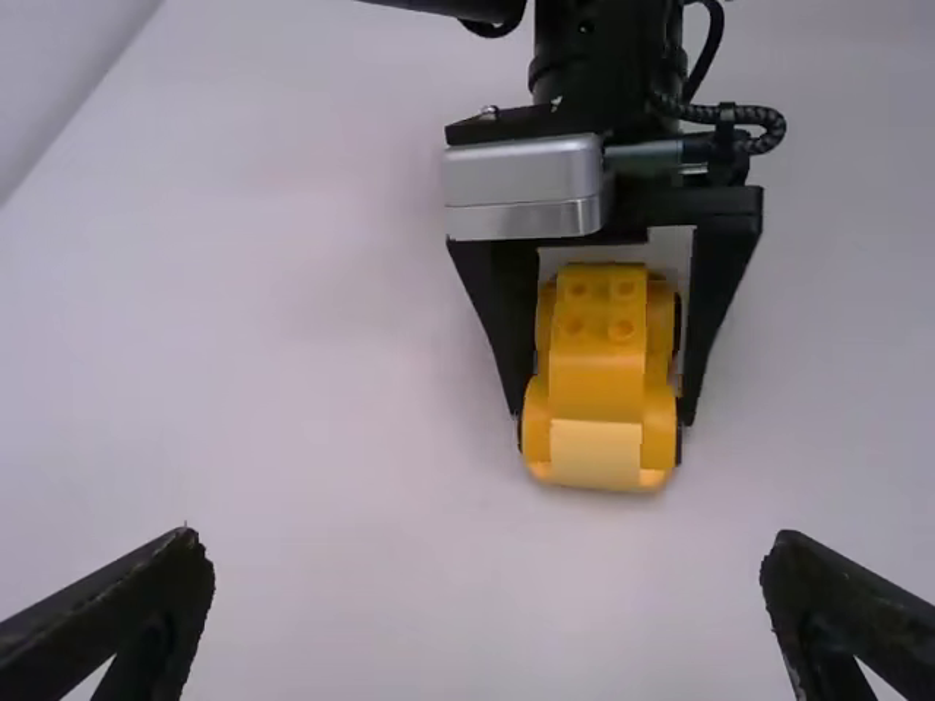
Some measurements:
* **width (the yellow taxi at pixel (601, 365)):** 5.3 cm
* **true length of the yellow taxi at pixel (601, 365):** 8.2 cm
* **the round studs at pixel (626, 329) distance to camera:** 19.4 cm
